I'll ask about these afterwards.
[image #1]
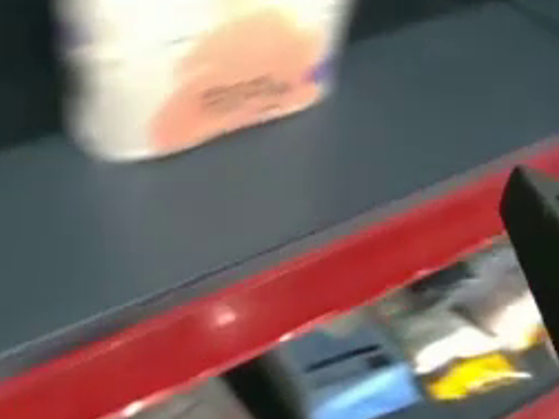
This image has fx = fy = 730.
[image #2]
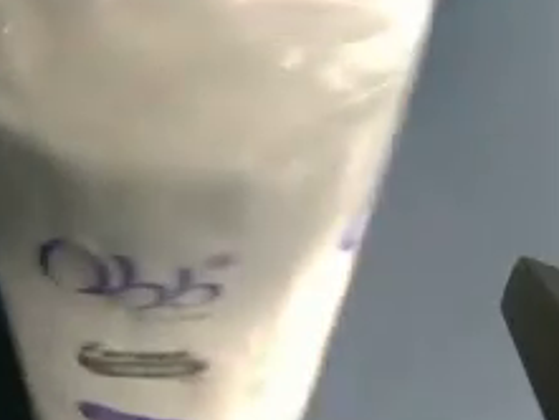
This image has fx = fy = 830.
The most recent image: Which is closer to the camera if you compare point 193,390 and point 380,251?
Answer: point 193,390
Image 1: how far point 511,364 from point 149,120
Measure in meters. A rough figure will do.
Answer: 0.59
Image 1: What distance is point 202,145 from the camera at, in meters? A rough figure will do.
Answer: 0.41
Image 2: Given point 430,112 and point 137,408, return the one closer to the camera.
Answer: point 137,408
